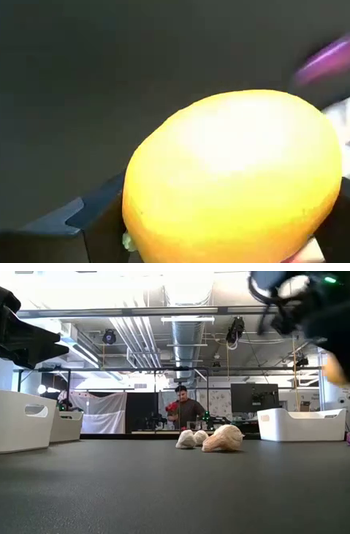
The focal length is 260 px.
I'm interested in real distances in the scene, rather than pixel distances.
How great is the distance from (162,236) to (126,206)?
0.01 meters

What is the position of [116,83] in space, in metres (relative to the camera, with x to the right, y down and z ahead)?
(-0.040, -0.033, 0.186)

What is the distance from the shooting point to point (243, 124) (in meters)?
0.07

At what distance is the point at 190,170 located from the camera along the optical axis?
6.5 centimetres

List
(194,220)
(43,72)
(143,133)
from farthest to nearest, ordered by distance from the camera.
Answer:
(143,133) > (43,72) > (194,220)

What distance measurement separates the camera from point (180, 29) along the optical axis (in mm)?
185

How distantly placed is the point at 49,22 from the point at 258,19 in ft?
0.48

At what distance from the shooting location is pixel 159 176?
0.07 meters

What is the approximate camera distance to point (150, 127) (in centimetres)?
20.5

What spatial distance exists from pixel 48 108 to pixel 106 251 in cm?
13.3

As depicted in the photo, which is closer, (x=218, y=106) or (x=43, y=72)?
(x=218, y=106)

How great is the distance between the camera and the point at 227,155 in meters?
0.06

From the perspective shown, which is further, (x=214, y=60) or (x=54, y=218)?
(x=214, y=60)

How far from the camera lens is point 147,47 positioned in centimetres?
18.3

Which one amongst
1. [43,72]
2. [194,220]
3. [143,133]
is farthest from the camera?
[143,133]

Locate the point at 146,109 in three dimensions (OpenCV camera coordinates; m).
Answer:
(-0.020, -0.017, 0.199)

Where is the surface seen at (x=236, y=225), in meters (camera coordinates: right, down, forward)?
(0.015, 0.023, 0.062)

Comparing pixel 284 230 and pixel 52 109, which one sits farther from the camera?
pixel 52 109

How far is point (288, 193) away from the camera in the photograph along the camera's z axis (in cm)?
6.2

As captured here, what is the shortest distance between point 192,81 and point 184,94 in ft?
0.04

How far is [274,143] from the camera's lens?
6.4 cm
